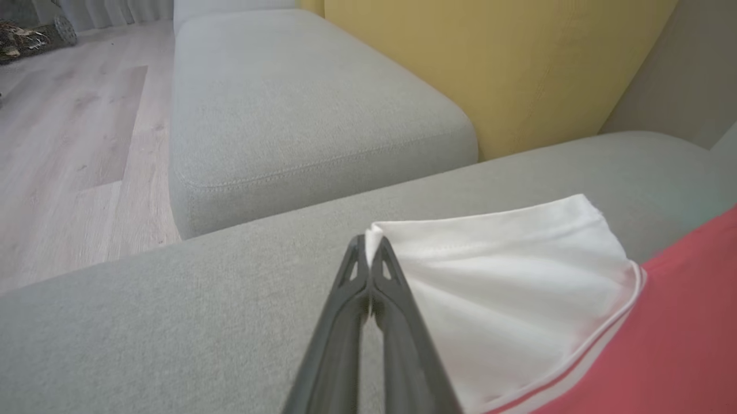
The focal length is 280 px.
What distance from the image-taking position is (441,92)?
0.675m

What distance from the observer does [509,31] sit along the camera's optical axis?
48.0 centimetres

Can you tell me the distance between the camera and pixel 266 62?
0.628 meters

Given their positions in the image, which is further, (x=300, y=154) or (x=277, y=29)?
(x=277, y=29)

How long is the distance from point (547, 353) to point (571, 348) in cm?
1.9

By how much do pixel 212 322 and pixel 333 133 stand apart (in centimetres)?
33.7

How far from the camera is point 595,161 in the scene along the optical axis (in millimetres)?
390

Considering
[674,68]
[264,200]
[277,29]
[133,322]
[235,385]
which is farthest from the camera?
[277,29]

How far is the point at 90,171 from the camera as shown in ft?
3.018

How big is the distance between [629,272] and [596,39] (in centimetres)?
43.4

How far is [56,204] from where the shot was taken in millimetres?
805

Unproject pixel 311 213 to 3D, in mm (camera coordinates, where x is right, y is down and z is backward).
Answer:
(-65, -7, -323)

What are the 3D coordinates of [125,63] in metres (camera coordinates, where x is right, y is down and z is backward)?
(-1.506, -0.971, -1.671)

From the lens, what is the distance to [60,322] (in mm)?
213

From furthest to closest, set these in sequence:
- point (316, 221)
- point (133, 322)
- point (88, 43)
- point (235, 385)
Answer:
point (88, 43), point (316, 221), point (133, 322), point (235, 385)

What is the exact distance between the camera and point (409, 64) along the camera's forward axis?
2.487 ft

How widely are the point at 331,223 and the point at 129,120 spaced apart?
1.385 meters

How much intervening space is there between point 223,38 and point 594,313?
1.004 m

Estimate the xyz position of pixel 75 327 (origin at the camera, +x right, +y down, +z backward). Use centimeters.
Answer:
(-23.1, 8.6, -21.0)

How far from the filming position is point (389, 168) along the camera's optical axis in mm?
480

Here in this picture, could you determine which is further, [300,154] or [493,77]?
[493,77]

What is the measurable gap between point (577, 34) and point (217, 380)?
625 mm
